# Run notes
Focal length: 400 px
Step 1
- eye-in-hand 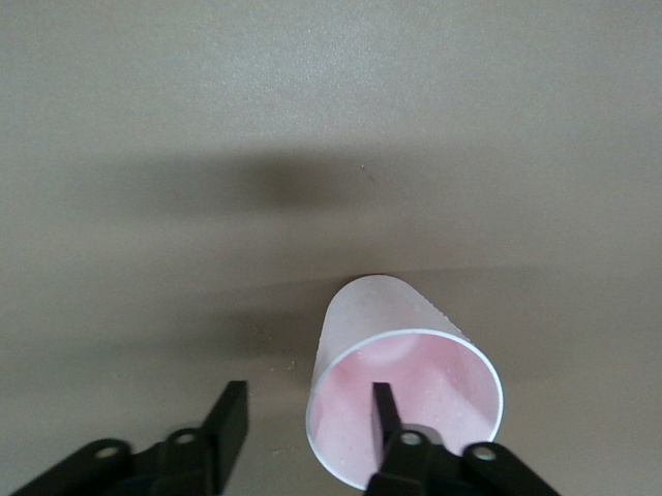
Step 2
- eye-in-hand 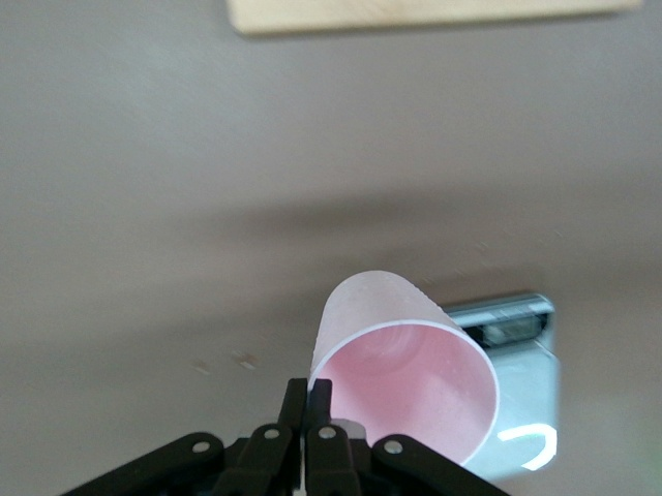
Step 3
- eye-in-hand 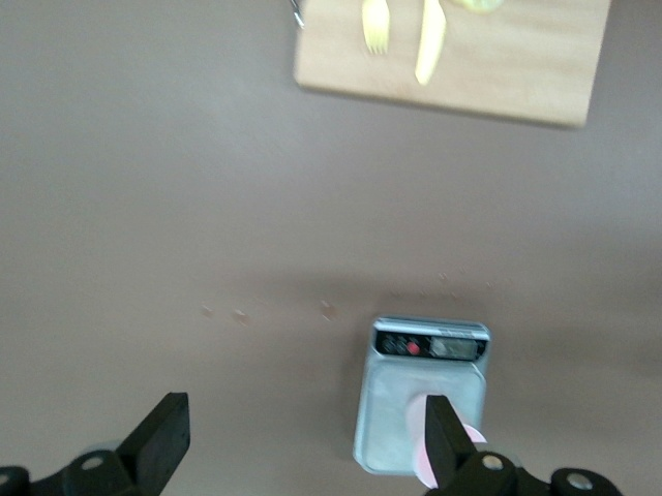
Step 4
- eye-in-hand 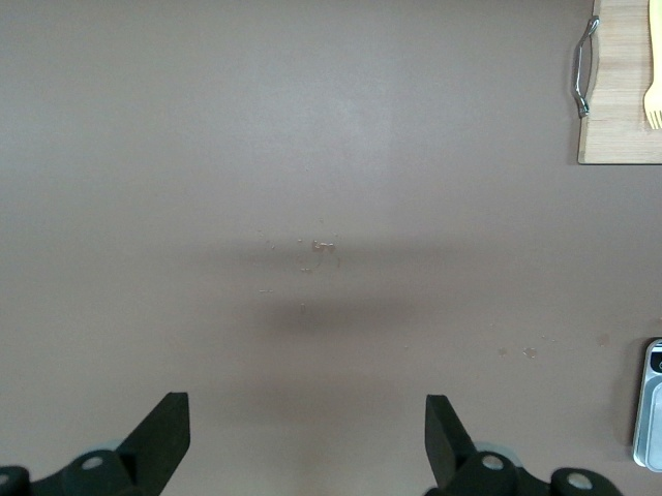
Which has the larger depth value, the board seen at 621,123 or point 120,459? the board seen at 621,123
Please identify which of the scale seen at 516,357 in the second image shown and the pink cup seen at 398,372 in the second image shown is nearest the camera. the pink cup
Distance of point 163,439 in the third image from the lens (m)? 0.128 metres
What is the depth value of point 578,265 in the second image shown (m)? 0.408 metres
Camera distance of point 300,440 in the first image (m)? 0.256 metres
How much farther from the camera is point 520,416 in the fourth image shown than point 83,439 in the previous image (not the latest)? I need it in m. 0.101 metres
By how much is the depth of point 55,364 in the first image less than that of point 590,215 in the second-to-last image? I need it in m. 0.257 metres
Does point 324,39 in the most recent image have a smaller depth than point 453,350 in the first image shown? no
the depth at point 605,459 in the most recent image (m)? 0.617 metres
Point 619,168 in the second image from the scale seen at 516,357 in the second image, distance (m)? 0.207 metres
